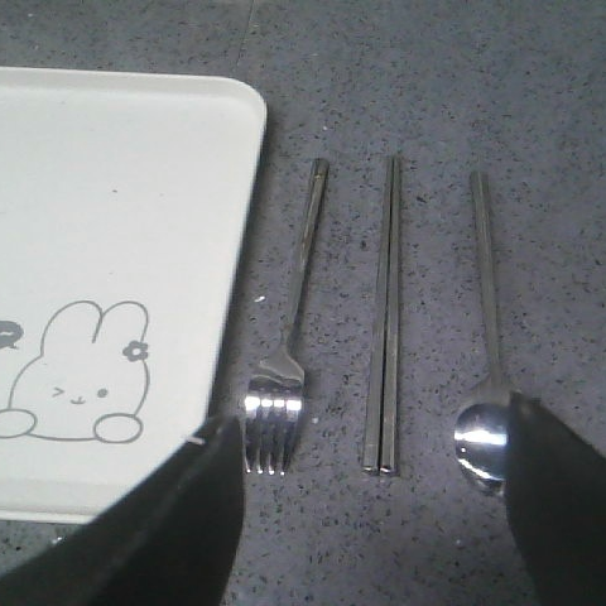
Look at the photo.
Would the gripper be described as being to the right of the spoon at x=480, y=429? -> No
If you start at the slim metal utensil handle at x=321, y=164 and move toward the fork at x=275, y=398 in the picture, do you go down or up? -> Down
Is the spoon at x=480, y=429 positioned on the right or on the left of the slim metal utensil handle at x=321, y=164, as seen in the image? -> Right
